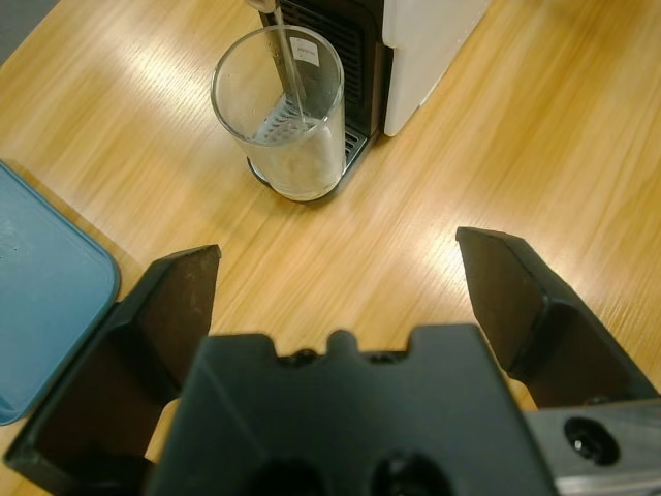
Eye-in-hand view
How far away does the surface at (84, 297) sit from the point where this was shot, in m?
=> 0.258
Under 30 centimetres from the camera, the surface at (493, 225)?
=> yes
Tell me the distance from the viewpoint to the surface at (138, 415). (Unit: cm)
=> 7.9
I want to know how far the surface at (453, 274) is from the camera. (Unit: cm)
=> 24.5
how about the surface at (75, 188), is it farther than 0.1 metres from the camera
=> yes
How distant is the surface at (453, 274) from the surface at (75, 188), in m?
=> 0.348
